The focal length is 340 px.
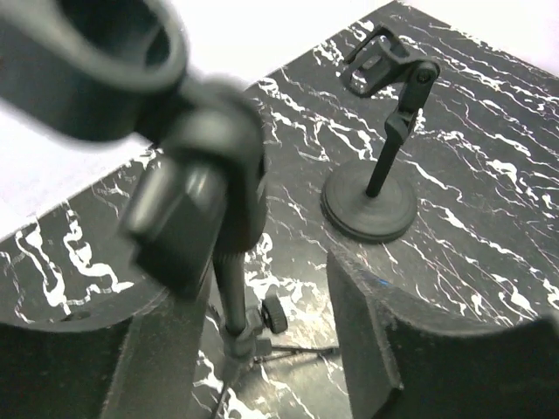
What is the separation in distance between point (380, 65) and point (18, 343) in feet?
0.916

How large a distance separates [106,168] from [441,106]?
0.490 m

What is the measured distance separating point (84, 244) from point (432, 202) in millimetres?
417

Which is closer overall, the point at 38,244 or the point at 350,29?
the point at 38,244

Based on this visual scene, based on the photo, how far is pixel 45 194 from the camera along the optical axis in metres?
0.389

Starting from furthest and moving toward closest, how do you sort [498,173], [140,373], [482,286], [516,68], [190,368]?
[516,68]
[498,173]
[482,286]
[190,368]
[140,373]

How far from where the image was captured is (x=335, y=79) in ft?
1.783

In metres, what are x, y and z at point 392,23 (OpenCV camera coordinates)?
(0.225, -0.357, 0.638)

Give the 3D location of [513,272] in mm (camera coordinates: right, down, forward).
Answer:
(271, 68, 382)

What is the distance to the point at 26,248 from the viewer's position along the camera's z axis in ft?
1.225

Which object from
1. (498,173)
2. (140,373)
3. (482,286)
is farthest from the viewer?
(498,173)

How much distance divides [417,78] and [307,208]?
193 mm

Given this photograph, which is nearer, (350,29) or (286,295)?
(286,295)

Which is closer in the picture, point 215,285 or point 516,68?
point 215,285

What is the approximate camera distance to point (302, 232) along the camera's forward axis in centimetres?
39.8

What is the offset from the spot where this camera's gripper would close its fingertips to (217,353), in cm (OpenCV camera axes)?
(-5.1, 11.7, 17.7)

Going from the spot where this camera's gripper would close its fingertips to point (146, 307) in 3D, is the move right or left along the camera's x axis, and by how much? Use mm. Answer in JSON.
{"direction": "left", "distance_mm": 28}

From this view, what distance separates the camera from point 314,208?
0.417 meters

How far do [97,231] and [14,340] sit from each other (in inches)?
15.20

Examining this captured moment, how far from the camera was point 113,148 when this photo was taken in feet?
1.386

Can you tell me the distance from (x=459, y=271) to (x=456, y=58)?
1.338ft

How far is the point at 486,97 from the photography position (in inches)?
21.15

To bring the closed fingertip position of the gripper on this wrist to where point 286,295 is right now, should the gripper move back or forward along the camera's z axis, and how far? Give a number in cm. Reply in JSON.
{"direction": "forward", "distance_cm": 20.9}

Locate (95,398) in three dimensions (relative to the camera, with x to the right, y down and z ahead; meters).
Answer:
(-0.031, 0.033, 0.059)

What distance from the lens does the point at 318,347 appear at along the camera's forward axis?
0.333 metres

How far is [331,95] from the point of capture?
52.4cm

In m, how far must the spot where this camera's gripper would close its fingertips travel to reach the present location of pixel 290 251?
0.238
